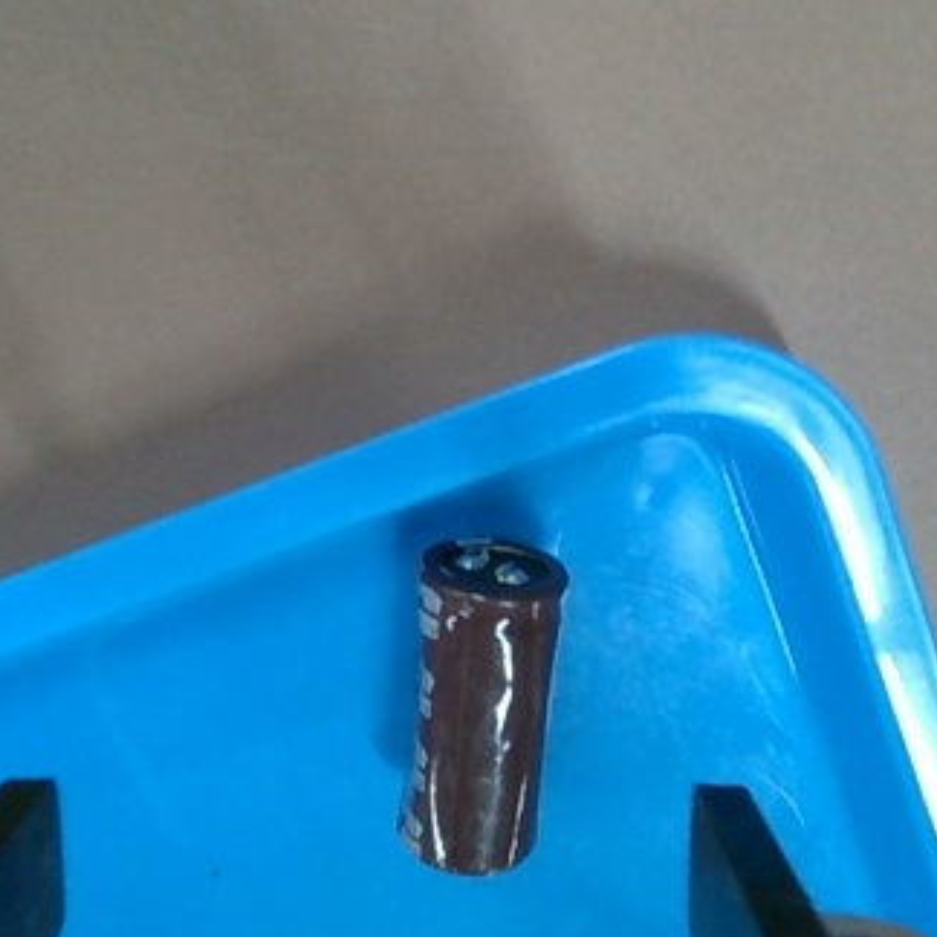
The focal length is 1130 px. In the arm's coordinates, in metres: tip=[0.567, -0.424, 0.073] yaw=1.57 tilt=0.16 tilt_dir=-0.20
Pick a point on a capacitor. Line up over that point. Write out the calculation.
Capacitor: pixel (484, 704)
Where the gripper would land: (408, 627)
Error right in the picture ≈ 0.016 m
Error up in the picture ≈ -0.003 m
Picture right, in the arm's axes = (cos(yaw), sin(yaw)) = (cos(1.57), sin(1.57)) = (0.001, 1.000)
Picture up, in the arm's axes = (-sin(yaw), cos(yaw)) = (-1.000, 0.001)
Move = error right * picture right + error up * picture up = 0.016 * (0.001, 1.000) + (-0.003) * (-1.000, 0.001) = (0.003, 0.016) m
Goal = tip + move = (0.567, -0.424) + (0.003, 0.016) = (0.570, -0.408) m
Length of the move = sqrt(0.003^2 + 0.016^2) = 0.016 m
Lined up already (within 0.02 m)? 0.016 < 0.02, so yes
